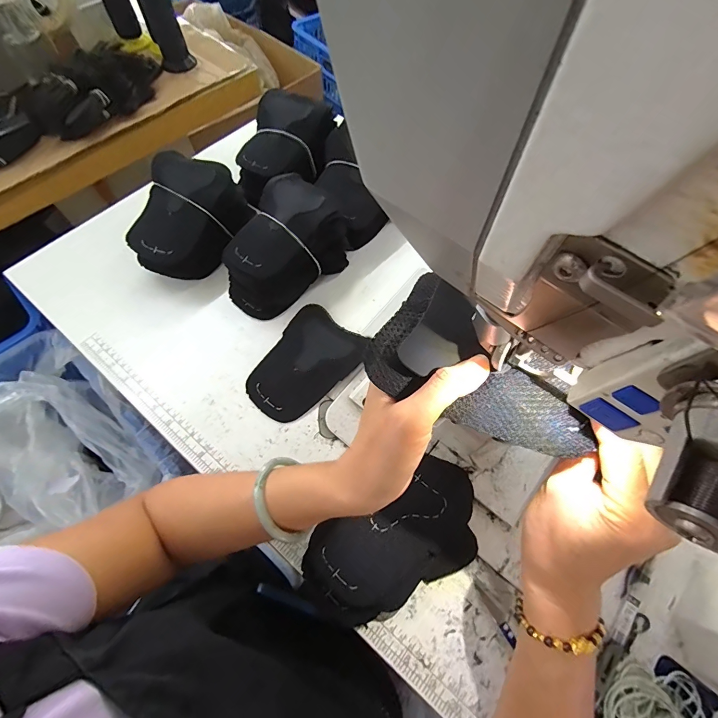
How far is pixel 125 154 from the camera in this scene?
1.971 feet

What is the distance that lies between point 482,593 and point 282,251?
0.396 meters

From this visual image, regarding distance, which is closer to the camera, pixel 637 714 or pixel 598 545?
pixel 598 545

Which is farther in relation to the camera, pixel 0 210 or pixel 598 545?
pixel 0 210

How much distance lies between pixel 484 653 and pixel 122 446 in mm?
559

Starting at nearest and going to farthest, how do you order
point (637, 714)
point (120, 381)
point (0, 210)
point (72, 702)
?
point (72, 702) → point (637, 714) → point (120, 381) → point (0, 210)

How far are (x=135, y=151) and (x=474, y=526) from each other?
744 mm

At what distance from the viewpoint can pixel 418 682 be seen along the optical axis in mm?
306

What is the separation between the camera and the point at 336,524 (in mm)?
331

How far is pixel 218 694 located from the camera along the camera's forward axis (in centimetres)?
22.4

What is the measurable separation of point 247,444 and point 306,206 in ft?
0.874

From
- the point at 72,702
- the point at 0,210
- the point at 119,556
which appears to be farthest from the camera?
the point at 0,210

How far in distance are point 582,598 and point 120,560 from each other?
0.304m

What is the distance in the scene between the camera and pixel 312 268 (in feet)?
1.442

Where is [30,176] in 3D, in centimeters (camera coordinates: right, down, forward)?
(-47.2, -26.3, 52.9)

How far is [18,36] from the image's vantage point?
1.806 feet

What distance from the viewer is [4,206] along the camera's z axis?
529 mm

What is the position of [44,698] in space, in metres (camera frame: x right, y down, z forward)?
(-0.142, 0.152, 0.167)

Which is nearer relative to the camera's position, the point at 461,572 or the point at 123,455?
the point at 461,572

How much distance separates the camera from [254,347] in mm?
433

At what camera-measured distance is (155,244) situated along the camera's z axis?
423 millimetres

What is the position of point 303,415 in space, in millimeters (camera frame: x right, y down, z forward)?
(-61, 61, 400)

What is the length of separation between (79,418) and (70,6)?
2.151 feet
